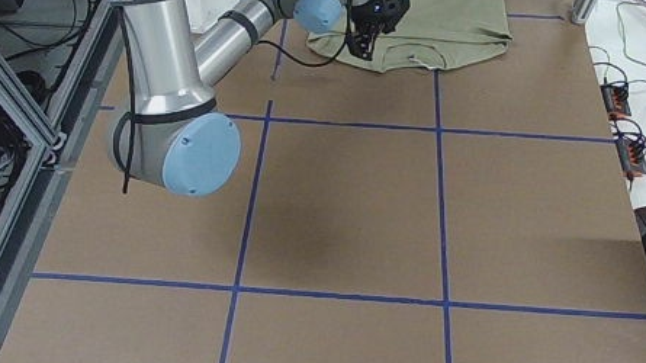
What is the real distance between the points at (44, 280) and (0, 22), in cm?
190.6
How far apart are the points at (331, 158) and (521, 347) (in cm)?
52.8
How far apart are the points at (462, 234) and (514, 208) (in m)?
0.131
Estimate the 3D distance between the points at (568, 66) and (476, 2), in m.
0.298
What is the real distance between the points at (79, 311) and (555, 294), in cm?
89.4
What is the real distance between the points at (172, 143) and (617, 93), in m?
1.161
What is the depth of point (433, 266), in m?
1.048
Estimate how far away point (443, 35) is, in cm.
139.8
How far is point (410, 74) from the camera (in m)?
1.334
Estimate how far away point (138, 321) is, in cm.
98.4
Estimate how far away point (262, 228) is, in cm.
109.2
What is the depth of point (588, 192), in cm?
114.6
